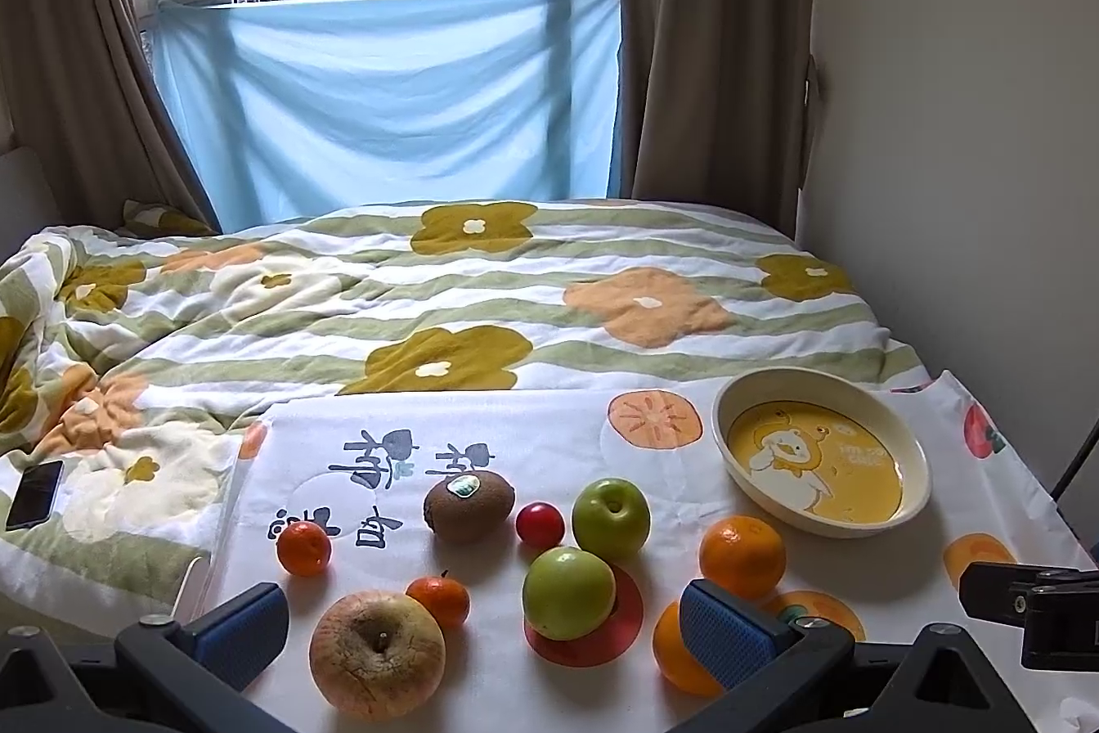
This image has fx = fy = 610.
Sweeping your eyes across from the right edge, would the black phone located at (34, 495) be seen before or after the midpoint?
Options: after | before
after
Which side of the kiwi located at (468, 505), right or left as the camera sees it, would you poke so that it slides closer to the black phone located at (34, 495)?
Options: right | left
right
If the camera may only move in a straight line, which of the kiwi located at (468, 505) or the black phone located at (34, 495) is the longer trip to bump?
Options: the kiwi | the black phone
the black phone
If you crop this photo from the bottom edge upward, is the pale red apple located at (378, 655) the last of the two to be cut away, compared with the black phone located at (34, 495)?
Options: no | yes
no
